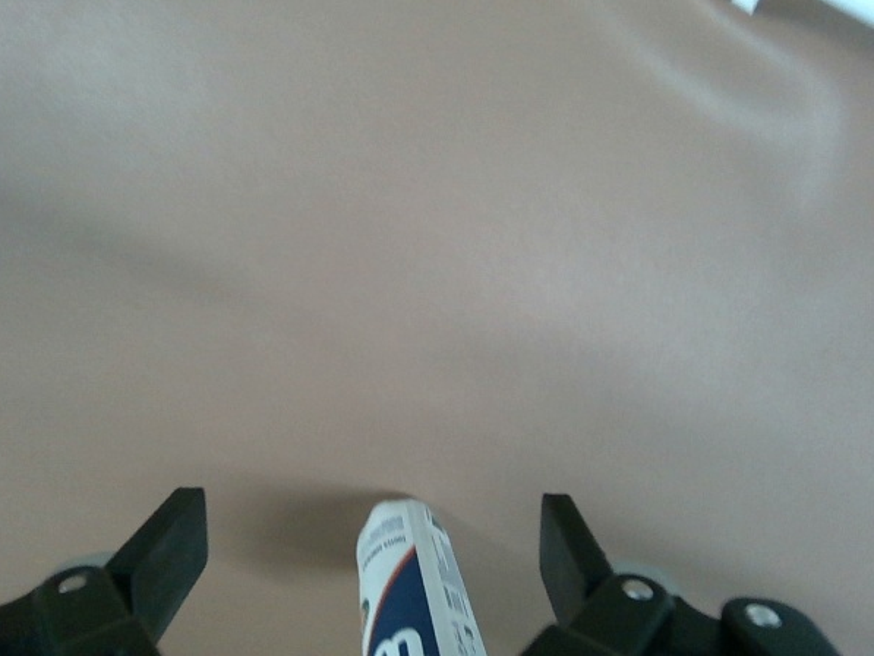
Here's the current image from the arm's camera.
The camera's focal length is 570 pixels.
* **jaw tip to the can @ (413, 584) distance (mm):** 224
